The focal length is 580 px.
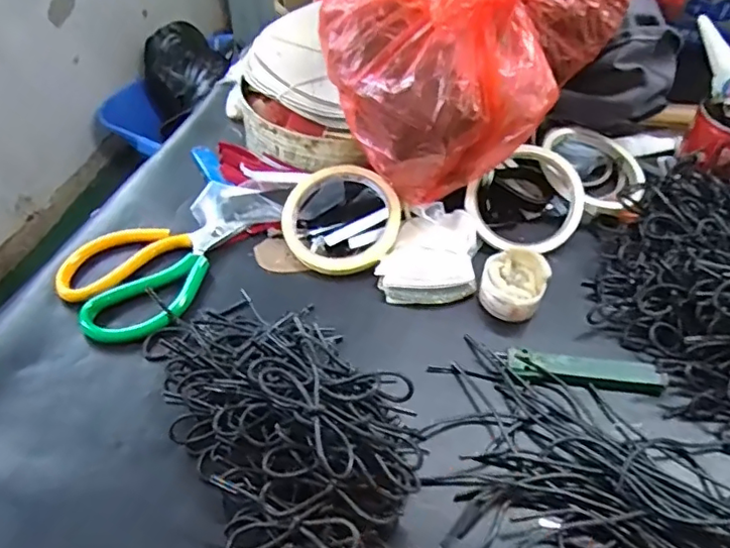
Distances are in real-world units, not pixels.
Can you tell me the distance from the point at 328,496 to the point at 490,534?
9.8cm

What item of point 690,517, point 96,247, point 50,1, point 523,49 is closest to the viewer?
point 690,517

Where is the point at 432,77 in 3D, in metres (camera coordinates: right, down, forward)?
(0.047, -0.139, 0.413)

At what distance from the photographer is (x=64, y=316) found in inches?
16.73

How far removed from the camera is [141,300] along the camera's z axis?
0.43 metres

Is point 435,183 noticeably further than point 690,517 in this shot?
Yes

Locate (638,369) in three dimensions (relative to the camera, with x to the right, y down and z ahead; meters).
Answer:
(0.180, 0.063, 0.387)

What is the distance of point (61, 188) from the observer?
4.973 feet

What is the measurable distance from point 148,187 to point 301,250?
184mm

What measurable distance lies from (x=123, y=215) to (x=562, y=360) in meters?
0.38

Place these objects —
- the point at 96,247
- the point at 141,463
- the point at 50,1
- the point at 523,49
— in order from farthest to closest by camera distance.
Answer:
the point at 50,1, the point at 96,247, the point at 523,49, the point at 141,463

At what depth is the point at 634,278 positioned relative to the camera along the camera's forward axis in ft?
1.47

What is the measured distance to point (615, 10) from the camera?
43.4 cm

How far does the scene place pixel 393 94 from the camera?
1.369 ft

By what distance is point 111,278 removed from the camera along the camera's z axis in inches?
17.31

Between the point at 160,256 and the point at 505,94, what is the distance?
288 mm

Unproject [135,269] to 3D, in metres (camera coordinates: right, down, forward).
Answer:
(-0.179, -0.003, 0.451)

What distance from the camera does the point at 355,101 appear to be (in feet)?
1.47

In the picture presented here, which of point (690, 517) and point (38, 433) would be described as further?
point (38, 433)

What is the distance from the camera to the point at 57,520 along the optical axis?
0.32 m

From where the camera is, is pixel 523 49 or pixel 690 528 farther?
pixel 523 49

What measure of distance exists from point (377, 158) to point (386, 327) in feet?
0.44

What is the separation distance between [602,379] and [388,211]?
0.650 ft
